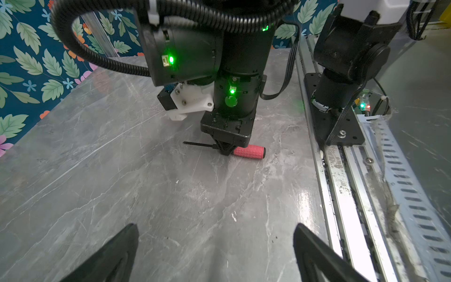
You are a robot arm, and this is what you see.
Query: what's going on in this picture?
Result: a black robot arm with green lights is reaching down to a red-handled tool on a grey marbled surface, with metal rails to the right and leafy patterned fabric behind.
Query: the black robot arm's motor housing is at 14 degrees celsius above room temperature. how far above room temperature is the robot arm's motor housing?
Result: it's 14 degrees celsius above room temperature.
Query: How big is the sideways gap from the hand to the metal rail at pixel x=341, y=170, and which way in centimetres?
Result: right 20 cm
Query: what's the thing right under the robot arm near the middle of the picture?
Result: it's a tool with a red handle and a thin dark shaft, like a screwdriver.
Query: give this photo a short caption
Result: robot arm over a grey marbled tabletop
